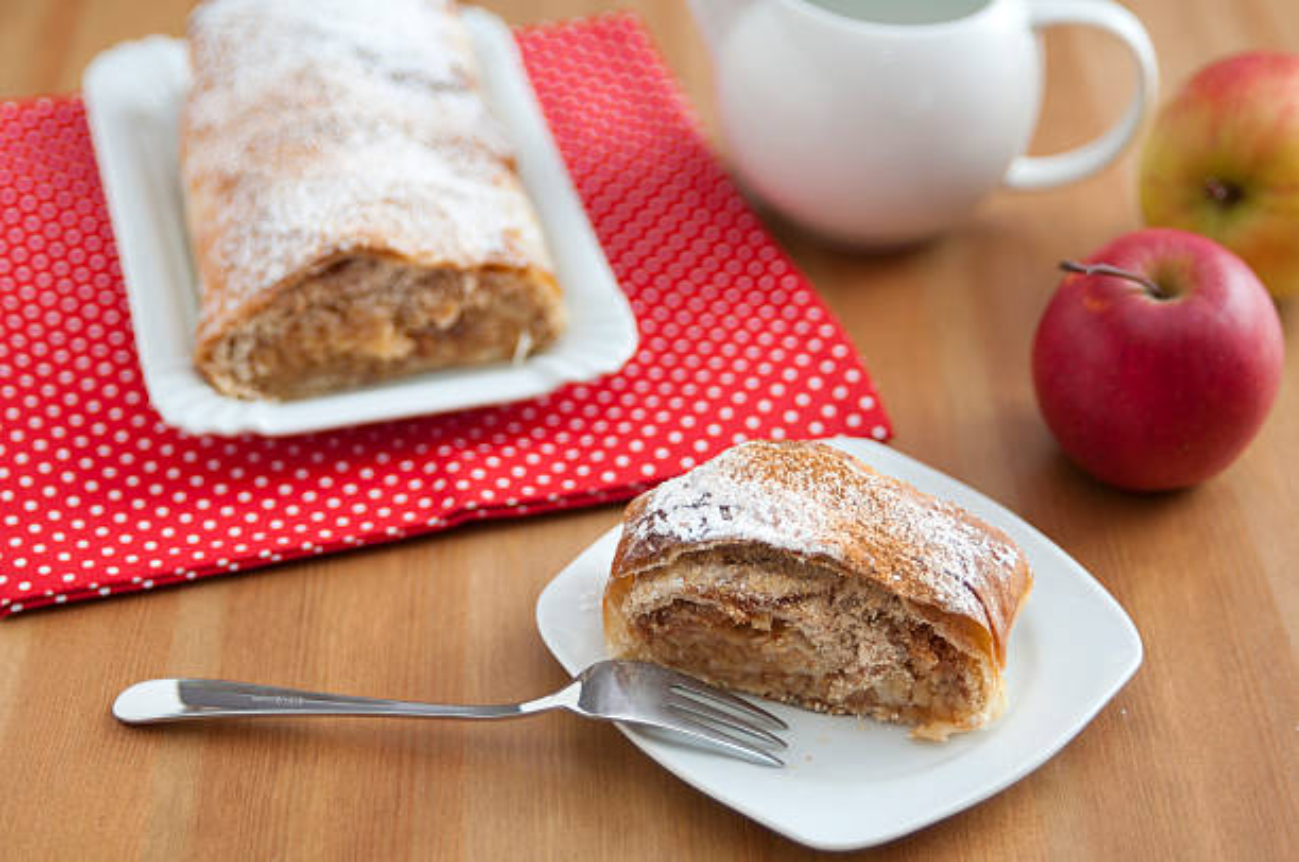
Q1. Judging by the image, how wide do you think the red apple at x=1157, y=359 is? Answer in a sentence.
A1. It measures about 2.7 in.

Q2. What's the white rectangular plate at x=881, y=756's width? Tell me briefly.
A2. Roughly 4.9 in.

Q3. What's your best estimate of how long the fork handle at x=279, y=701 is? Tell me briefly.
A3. 4.2 in or so.

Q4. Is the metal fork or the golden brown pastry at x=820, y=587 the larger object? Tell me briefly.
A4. The metal fork, I'd say.

